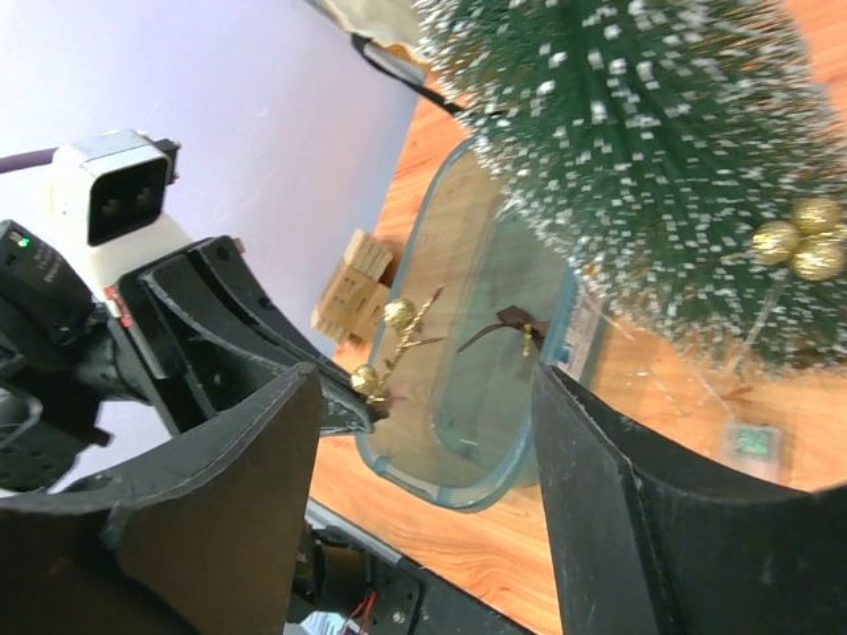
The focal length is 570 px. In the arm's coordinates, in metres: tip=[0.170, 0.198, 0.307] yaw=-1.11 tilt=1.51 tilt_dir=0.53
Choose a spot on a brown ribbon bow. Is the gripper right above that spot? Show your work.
Brown ribbon bow: pixel (514, 318)
Going straight down, the gripper lands at: (832, 546)
Error right in the image ~ -0.192 m
Error up in the image ~ 0.243 m
Image right, in the arm's axes = (cos(yaw), sin(yaw)) = (cos(-1.11), sin(-1.11)) = (0.445, -0.896)
Image up, in the arm's axes = (-sin(yaw), cos(yaw)) = (0.896, 0.445)
Move = error right * image right + error up * image up = -0.192 * (0.445, -0.896) + 0.243 * (0.896, 0.445) = (0.132, 0.280) m
Target = tip + move = (0.170, 0.198) + (0.132, 0.280) = (0.302, 0.478) m
Length of the move = sqrt(0.132**2 + 0.280**2) = 0.310 m
Lined up (within 0.02 m)? 0.310 >= 0.02, so no
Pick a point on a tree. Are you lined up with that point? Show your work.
Tree: pixel (650, 118)
Going straight down, the gripper lands at: (832, 546)
Error right in the image ~ 0.075 m (as if seen from straight overhead; perspective puts the point's pixel left of the landing spot)
Error up in the image ~ 0.046 m
Image right, in the arm's axes = (cos(yaw), sin(yaw)) = (cos(-1.11), sin(-1.11)) = (0.445, -0.896)
Image up, in the arm's axes = (-sin(yaw), cos(yaw)) = (0.896, 0.445)
Move = error right * image right + error up * image up = 0.075 * (0.445, -0.896) + 0.046 * (0.896, 0.445) = (0.075, -0.047) m
Target = tip + move = (0.170, 0.198) + (0.075, -0.047) = (0.245, 0.151) m
Length of the move = sqrt(0.075**2 + (-0.047)**2) = 0.089 m
Lined up (within 0.02 m)? 0.089 >= 0.02, so no
